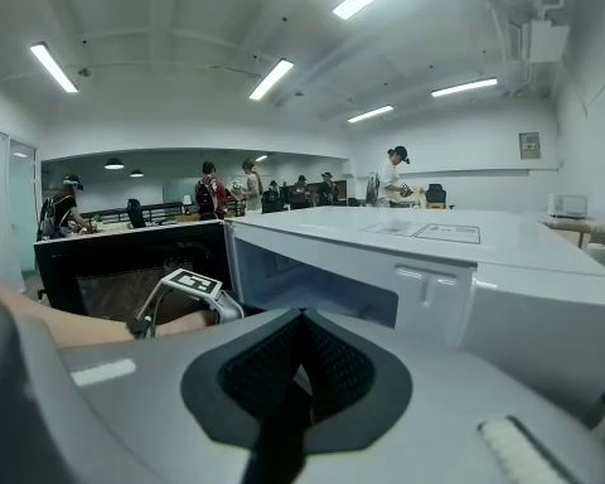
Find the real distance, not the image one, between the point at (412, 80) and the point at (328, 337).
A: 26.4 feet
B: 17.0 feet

B

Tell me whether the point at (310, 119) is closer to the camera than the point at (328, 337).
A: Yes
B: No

B

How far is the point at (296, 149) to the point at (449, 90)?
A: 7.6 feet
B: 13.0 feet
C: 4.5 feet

B

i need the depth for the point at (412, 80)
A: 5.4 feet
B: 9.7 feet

B

